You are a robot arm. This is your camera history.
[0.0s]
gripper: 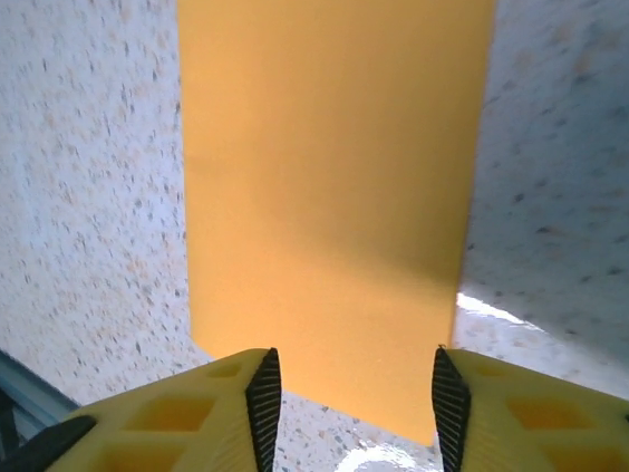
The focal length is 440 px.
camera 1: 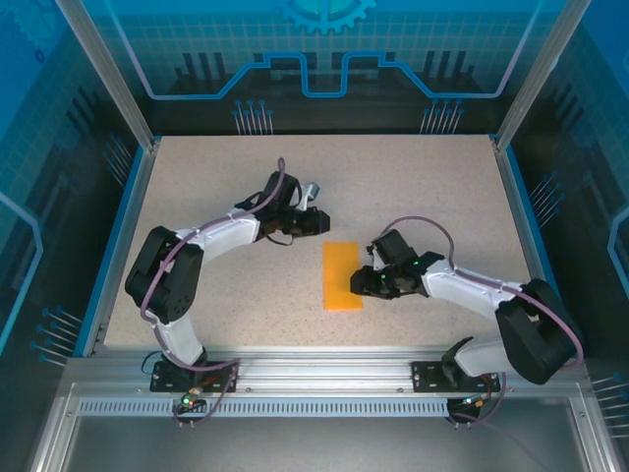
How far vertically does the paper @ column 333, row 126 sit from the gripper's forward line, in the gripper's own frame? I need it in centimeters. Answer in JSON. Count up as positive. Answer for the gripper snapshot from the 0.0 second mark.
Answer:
{"up_cm": 3.9}
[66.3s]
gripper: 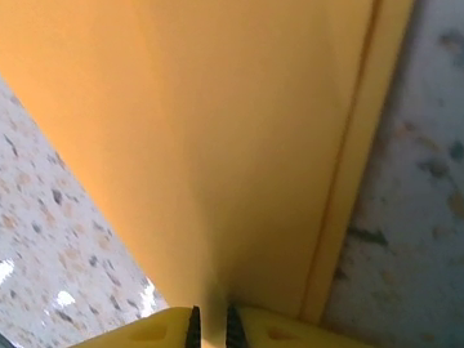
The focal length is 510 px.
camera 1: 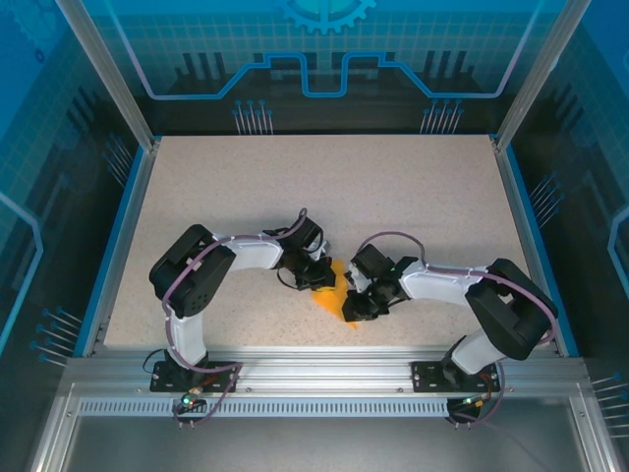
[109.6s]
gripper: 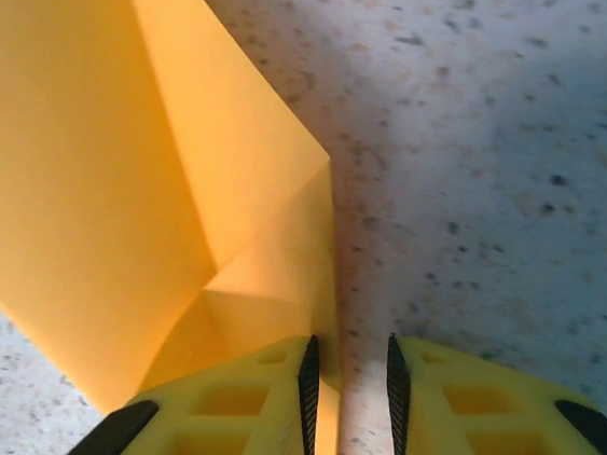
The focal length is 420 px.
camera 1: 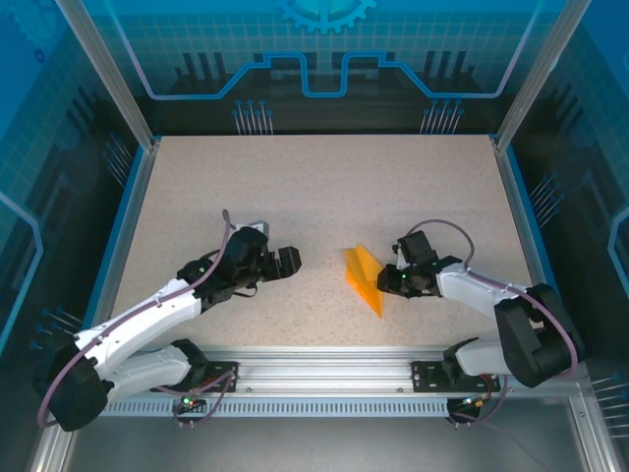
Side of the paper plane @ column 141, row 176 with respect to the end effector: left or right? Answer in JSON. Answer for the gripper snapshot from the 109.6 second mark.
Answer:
{"answer": "left"}
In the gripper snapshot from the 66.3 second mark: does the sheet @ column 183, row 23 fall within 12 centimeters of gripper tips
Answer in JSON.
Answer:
{"answer": true}
